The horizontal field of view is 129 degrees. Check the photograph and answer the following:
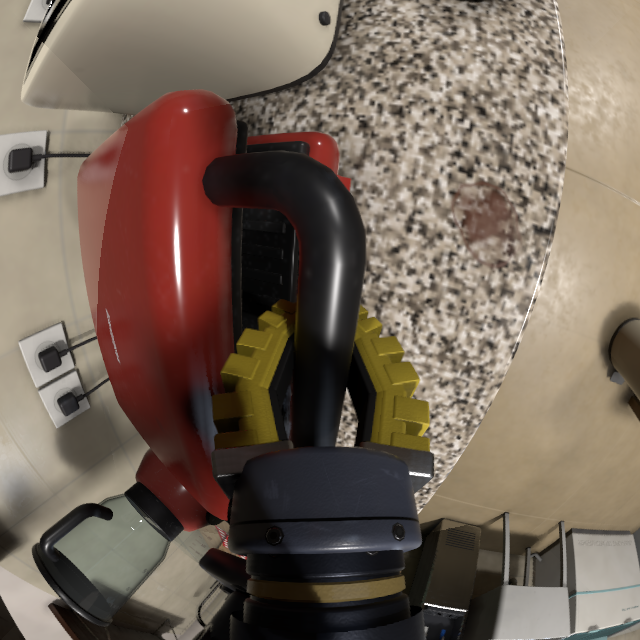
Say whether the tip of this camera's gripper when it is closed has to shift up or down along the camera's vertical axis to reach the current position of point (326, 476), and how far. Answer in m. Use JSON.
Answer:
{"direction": "down", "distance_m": 0.024}

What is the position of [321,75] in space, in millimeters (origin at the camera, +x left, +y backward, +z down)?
(-1, -176, -206)

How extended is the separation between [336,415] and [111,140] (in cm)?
18.8

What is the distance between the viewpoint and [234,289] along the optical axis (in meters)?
0.143

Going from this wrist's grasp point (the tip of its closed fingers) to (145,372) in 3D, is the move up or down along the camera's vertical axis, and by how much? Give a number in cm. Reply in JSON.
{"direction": "down", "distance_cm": 2.3}

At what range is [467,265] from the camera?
188mm

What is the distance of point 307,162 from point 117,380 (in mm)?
265

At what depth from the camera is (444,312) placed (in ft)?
0.682

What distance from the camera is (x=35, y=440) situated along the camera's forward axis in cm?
27.5

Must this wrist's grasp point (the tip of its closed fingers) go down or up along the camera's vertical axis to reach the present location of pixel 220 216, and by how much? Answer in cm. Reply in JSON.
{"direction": "up", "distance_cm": 5.2}

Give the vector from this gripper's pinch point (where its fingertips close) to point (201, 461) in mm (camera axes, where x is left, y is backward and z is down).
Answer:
(72, -27, 79)

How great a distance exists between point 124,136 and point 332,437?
17.1 cm

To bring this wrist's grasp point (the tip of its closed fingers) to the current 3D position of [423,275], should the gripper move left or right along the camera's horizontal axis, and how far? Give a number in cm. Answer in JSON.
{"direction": "right", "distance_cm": 8.0}

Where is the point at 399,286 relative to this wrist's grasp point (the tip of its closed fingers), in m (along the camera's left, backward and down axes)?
(-0.063, -0.095, -0.035)

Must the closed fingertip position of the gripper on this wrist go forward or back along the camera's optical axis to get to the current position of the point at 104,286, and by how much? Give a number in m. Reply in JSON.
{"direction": "forward", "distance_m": 0.036}

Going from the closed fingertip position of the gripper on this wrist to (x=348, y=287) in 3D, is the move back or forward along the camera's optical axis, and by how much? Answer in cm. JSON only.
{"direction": "back", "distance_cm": 3.7}

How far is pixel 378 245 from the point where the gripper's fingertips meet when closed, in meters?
0.122

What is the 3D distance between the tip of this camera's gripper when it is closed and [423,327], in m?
0.129

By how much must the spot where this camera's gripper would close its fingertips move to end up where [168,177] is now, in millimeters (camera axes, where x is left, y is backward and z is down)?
(56, 36, -61)

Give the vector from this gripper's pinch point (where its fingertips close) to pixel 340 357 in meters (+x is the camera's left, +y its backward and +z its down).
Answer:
(-0.007, 0.027, 0.004)
